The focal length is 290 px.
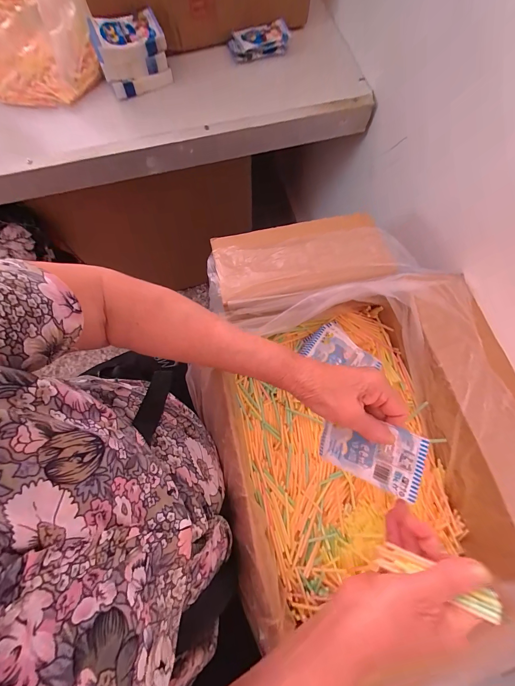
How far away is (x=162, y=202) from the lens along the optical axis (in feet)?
2.218

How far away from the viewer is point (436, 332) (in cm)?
36.3

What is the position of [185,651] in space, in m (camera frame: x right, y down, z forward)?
(-0.074, 0.317, 0.296)

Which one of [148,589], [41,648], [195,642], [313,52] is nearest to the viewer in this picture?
[41,648]

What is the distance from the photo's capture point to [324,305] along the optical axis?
371 mm

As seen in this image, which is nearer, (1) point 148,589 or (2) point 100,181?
(1) point 148,589

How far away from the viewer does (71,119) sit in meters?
0.474

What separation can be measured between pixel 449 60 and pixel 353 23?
0.323m

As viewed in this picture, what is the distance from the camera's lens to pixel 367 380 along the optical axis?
0.271 metres

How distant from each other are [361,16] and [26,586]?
2.657 feet

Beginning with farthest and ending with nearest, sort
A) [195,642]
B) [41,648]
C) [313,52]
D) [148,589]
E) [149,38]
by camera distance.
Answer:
[313,52]
[149,38]
[195,642]
[148,589]
[41,648]

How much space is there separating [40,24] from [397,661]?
827 mm

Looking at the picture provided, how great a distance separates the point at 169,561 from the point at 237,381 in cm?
24.1

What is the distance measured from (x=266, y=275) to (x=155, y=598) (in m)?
0.337

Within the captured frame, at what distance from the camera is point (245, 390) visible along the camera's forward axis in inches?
17.24

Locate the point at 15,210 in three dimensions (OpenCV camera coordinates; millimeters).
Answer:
(-502, -275, 595)

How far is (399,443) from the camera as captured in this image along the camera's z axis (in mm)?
282

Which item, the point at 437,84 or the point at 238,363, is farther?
the point at 437,84

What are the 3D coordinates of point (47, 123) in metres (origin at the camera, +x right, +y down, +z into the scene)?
(-0.356, -0.371, 0.486)

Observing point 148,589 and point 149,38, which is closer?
point 148,589

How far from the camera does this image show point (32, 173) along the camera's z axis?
0.440 meters

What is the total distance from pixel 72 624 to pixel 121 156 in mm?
558

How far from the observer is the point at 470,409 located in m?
0.335
